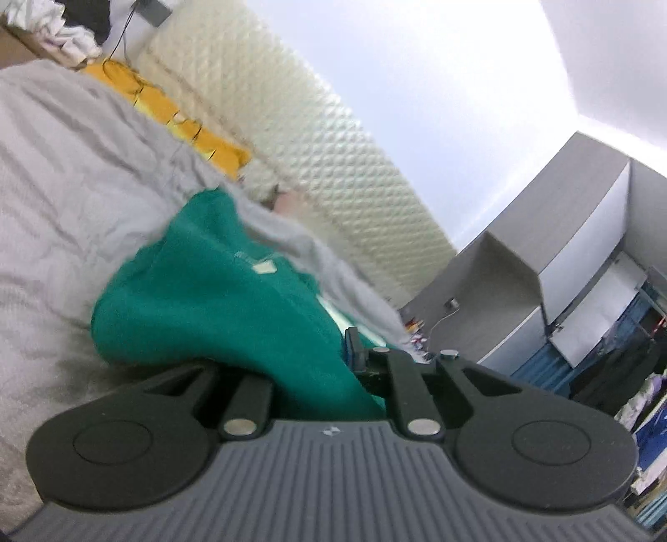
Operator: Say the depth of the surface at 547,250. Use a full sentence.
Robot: The distance from the camera to the surface at 547,250 is 1.43 metres.
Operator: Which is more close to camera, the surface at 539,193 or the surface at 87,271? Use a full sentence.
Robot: When the surface at 539,193 and the surface at 87,271 are compared by distance to the camera, the closer is the surface at 87,271.
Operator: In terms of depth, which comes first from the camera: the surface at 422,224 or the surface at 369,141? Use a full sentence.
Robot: Between the surface at 369,141 and the surface at 422,224, the nearer to the camera turns out to be the surface at 369,141.
